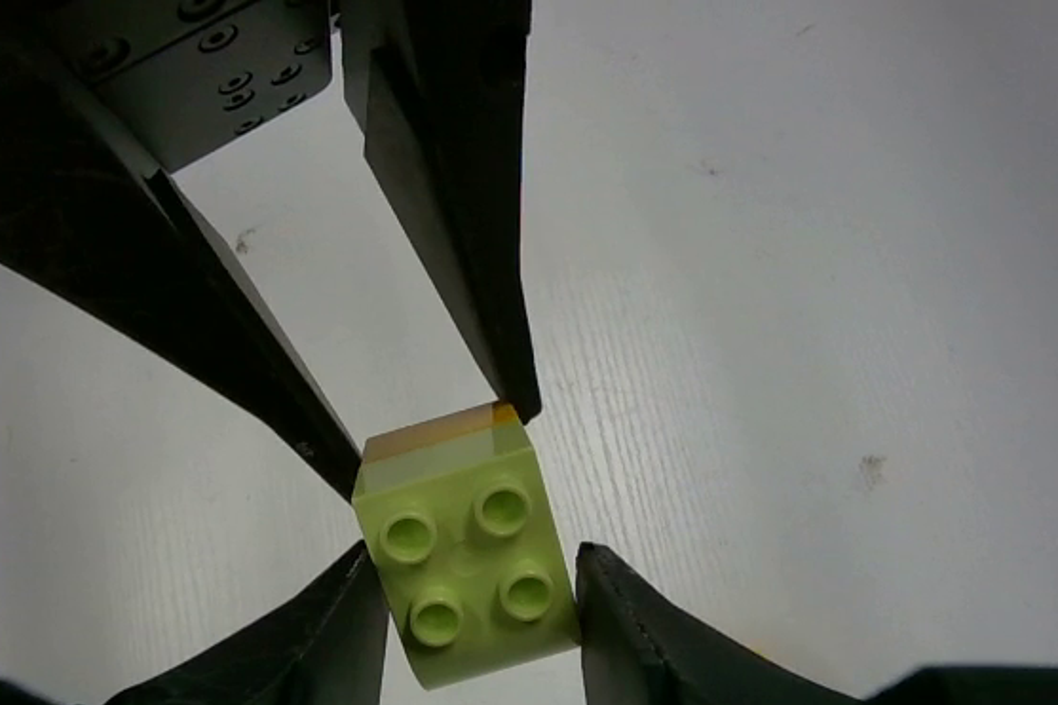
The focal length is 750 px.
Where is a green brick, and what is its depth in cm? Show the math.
Pixel: (453, 512)
Opposite edges: (433, 443), (500, 667)
Size in the image = √((500 - 433)² + (667 - 443)²) = 234 px
Real size ≈ 4.2 cm
Depth = focal length · real size / size in the image = 750 · 4.2 / 234 = 13.5 cm
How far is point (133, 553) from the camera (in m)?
0.359
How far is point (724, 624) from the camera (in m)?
0.354
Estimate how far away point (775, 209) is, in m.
0.430
